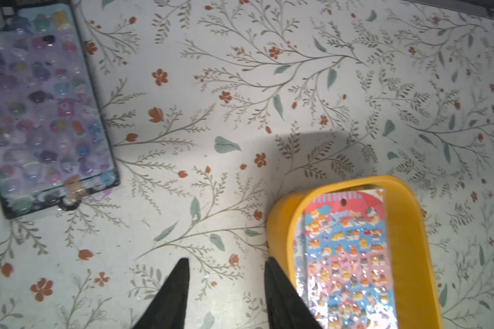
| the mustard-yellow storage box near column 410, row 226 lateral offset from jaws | 19.2 cm to the right. |
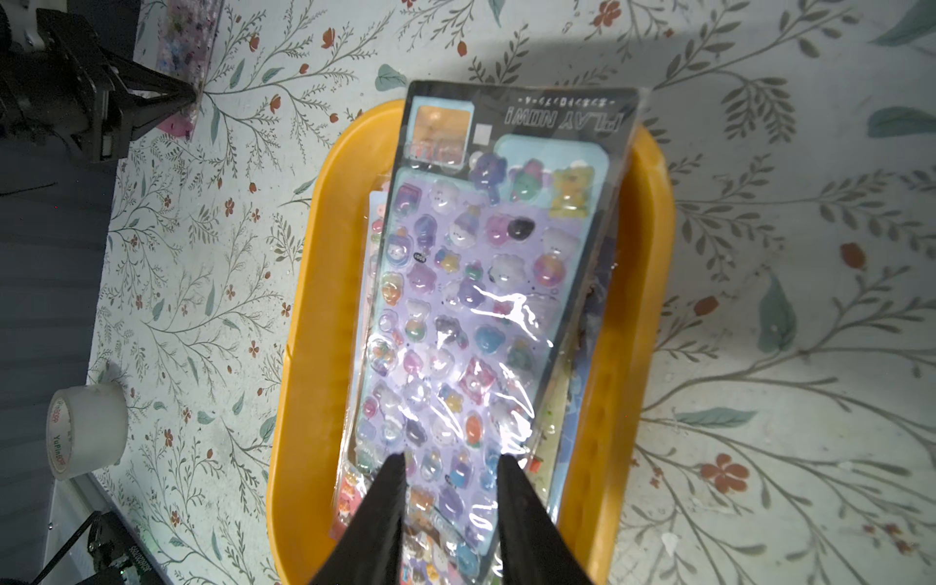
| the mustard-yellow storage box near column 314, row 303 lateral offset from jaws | 7.7 cm to the left. |
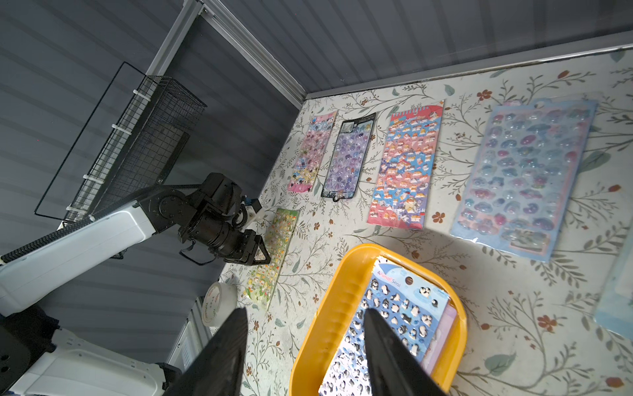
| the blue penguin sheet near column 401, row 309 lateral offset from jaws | 12.2 cm to the right. |
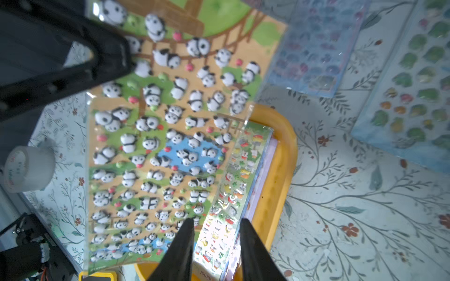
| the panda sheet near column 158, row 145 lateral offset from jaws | 4.0 cm to the left. |
